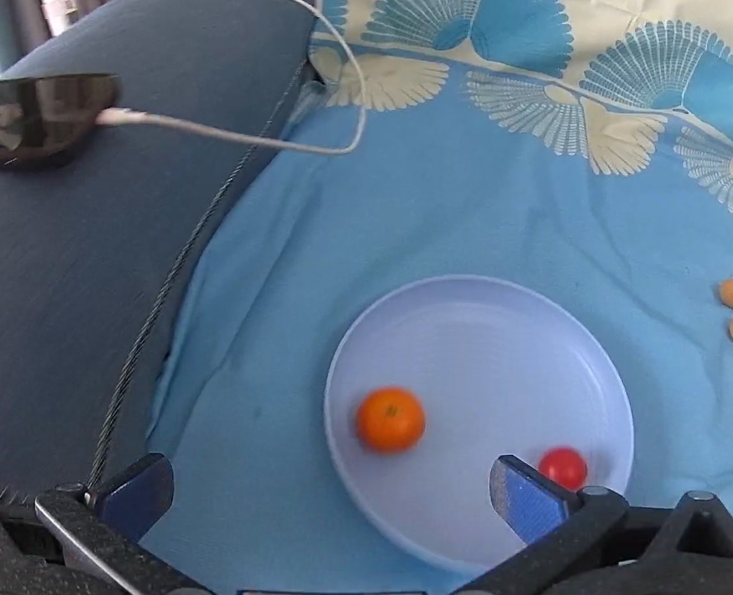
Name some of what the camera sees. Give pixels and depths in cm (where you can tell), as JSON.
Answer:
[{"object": "dark blue cushion", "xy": [21, 264], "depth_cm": 17.7}, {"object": "red tomato", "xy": [563, 467], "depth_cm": 24.7}, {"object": "phone", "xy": [2, 120], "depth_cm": 19.1}, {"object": "white cable", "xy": [283, 143]}, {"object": "pale blue plate", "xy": [513, 323], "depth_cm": 32.3}]

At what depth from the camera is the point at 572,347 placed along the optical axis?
1.021 feet

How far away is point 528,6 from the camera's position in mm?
485

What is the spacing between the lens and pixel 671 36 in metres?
0.453

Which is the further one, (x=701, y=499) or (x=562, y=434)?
(x=562, y=434)

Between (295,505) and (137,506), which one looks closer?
(137,506)

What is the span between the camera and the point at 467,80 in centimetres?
54.8

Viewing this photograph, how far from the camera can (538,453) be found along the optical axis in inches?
10.63

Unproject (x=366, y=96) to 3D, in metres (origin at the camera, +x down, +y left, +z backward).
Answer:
(-0.224, -0.002, -0.511)

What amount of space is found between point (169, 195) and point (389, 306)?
0.154 metres

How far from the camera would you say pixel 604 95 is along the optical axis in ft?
1.730

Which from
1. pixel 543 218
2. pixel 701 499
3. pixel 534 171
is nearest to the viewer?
pixel 701 499

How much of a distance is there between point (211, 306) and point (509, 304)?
0.673ft

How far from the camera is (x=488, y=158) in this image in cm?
45.1

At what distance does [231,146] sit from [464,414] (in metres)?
0.255

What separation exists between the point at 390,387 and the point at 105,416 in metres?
0.155

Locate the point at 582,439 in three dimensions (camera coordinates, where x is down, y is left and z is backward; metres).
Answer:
(0.086, -0.136, -0.274)

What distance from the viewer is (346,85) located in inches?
20.56
